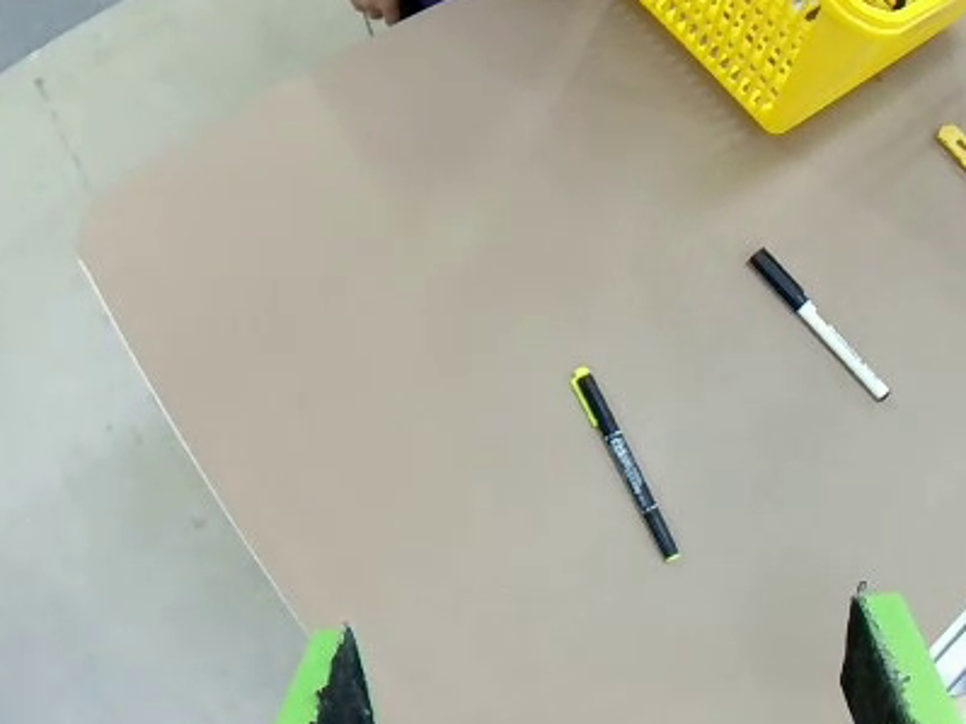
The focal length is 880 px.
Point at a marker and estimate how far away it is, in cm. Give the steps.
Position in the image: (768, 267)
Edge pixels: (755, 253), (887, 395)
Span in pixels = sqrt((887 - 755)^2 + (395 - 253)^2) = 194 px
Physical span ≈ 13.7 cm
Depth = focal length * physical span / span in pixels = 880 * 13.7 / 194 = 62.1 cm
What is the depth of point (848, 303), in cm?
60.9
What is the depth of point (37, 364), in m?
1.37
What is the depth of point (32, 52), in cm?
158.2
